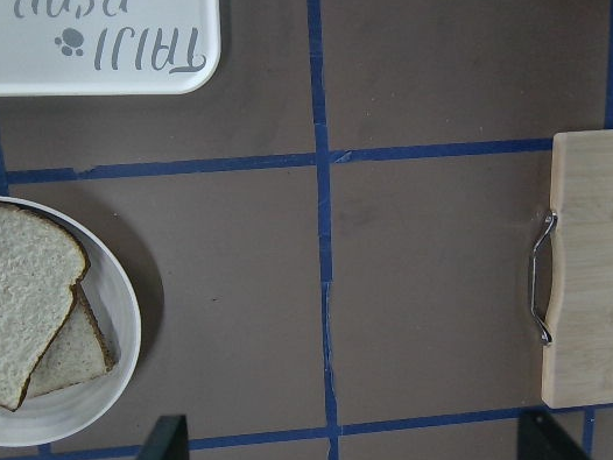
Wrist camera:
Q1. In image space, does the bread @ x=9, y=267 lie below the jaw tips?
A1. No

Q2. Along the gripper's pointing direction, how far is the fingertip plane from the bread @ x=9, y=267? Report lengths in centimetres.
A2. 23.0 cm

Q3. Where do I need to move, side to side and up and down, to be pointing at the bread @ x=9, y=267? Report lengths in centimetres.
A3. Left 22.8 cm, then up 0.5 cm

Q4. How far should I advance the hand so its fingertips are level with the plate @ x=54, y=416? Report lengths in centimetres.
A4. 26.2 cm

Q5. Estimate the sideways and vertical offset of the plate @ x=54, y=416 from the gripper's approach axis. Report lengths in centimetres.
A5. Left 21.8 cm, then down 12.2 cm

